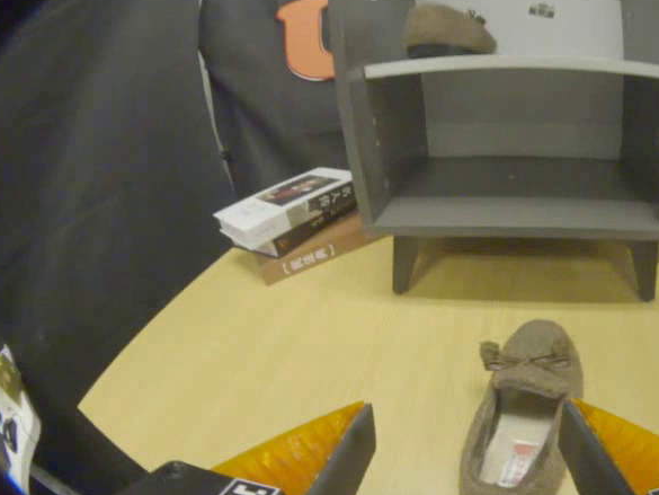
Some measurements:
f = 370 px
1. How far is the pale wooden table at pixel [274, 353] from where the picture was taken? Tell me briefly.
The camera is 18.1 in from the pale wooden table at pixel [274, 353].
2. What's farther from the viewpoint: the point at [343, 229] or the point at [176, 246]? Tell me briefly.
The point at [176, 246], by depth.
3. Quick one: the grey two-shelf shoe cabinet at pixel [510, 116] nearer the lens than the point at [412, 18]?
no
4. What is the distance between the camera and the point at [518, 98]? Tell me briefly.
It's roughly 20.4 in from the lens.
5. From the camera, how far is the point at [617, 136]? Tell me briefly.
Around 18.1 in.
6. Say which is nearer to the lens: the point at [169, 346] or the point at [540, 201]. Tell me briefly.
That would be the point at [540, 201].
